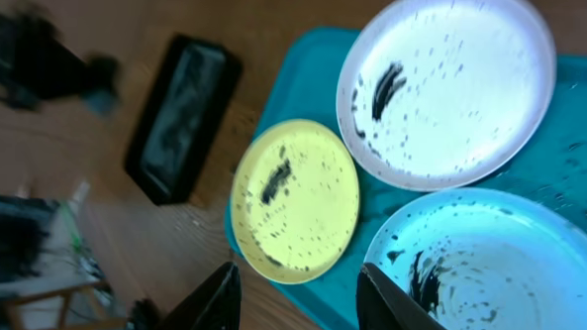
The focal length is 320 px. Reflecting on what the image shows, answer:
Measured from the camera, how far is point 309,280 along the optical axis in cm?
35.8

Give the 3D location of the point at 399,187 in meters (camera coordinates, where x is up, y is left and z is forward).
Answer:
(-0.022, -0.104, 0.314)

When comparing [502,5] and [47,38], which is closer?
[502,5]

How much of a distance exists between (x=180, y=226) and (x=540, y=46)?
1.666 ft

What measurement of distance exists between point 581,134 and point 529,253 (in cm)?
9.8

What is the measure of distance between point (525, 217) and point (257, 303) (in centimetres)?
30.1

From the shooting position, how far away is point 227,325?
0.08m

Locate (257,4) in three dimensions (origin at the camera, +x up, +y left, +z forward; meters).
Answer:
(0.262, 0.058, 0.520)

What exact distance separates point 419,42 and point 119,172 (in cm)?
65.1

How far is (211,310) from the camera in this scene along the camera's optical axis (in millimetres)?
68

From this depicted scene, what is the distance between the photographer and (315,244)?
36.0cm

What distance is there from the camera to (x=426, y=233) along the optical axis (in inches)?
11.34

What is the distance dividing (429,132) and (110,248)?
0.65m

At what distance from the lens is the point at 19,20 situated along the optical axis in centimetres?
35.8

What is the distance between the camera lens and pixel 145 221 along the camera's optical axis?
597mm

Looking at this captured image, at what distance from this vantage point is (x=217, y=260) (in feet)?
1.50

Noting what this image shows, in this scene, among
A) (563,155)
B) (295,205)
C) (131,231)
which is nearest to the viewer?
(563,155)

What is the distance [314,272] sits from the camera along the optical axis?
1.149 ft

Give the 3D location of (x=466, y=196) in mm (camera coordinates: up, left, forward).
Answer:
(-27, -145, 266)

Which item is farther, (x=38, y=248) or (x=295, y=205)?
(x=38, y=248)

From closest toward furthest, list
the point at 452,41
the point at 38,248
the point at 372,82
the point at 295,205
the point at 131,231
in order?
1. the point at 452,41
2. the point at 372,82
3. the point at 295,205
4. the point at 131,231
5. the point at 38,248

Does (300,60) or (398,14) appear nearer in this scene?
(398,14)

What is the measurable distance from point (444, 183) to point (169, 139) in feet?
1.59
